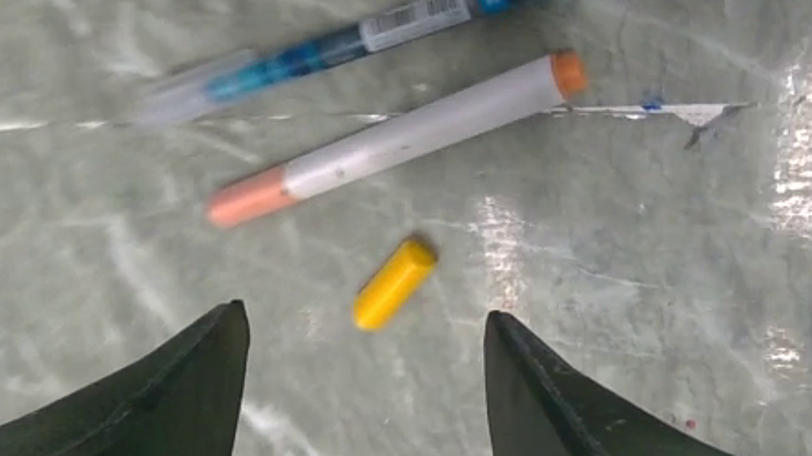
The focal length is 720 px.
For the yellow cap @ (411,263) to have a larger x coordinate than the salmon-pink pen cap @ (258,196), which way must the x-axis increase across the image: right or left?
Answer:
Right
Seen from the camera, does reaching the blue-teal pen @ (205,90) from its left put the hand between the yellow cap @ (411,263) and the blue-teal pen @ (205,90)?
Answer:
No
In a coordinate system for this image where y increases upward, would the blue-teal pen @ (205,90) get a higher y value than the salmon-pink pen cap @ (258,196)?
Answer:
Yes
